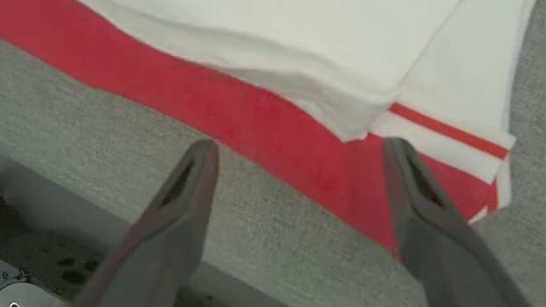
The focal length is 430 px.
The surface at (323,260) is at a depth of 6.5 inches.
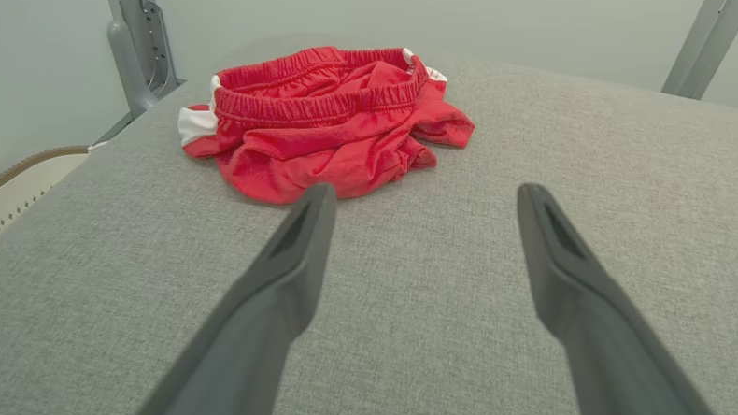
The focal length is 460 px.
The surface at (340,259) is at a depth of 10.7 inches.
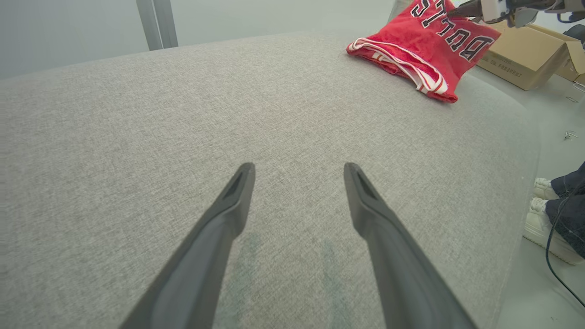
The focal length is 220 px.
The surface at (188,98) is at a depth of 8.8 inches.
